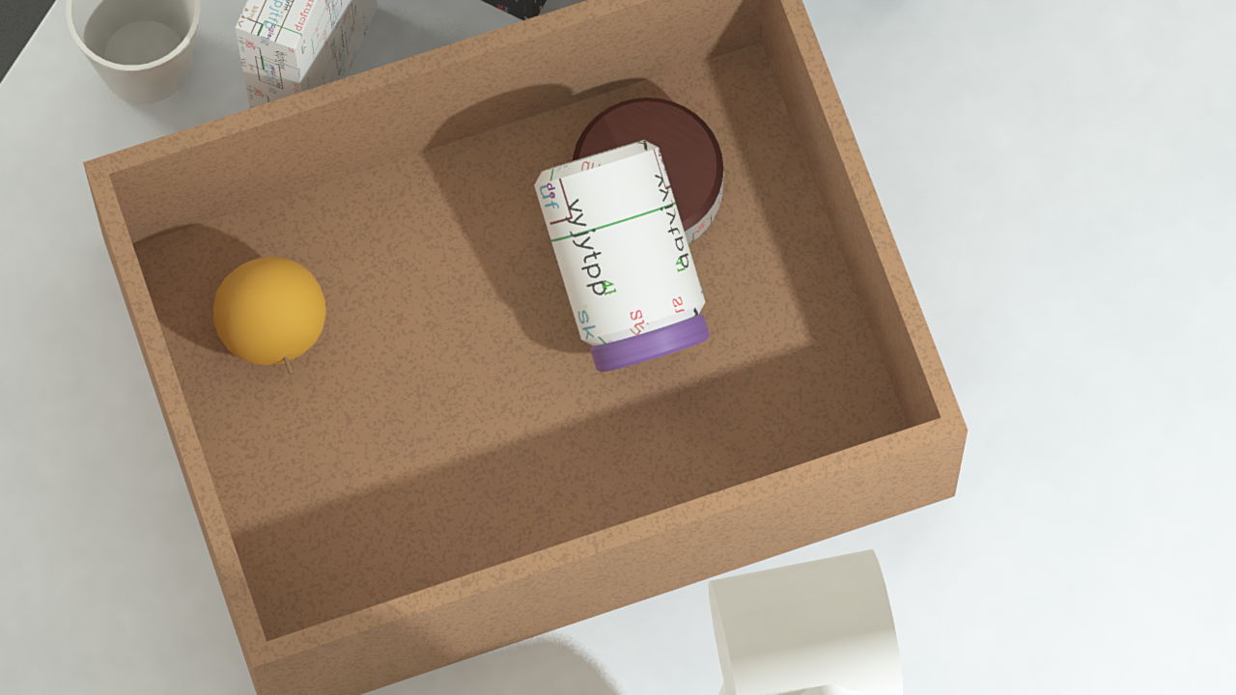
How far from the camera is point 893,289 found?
2.91m

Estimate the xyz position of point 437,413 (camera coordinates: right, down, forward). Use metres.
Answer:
(-0.100, 0.037, 3.009)

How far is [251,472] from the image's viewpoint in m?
3.00

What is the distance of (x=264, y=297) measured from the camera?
2965mm

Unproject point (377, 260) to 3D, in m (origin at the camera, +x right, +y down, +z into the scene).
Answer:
(-0.135, -0.049, 3.038)

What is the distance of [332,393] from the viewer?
3013mm

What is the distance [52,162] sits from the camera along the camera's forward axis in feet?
10.04

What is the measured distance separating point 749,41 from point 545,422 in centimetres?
25.3

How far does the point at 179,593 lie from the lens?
117.28 inches

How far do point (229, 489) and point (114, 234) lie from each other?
0.554ft

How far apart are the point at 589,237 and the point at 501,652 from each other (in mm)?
233

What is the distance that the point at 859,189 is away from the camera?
115.22 inches

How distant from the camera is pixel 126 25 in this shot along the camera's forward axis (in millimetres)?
3083

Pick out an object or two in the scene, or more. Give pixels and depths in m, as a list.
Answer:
- cup (137,43): 3.079 m

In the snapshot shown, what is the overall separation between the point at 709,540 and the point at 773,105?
29.0cm
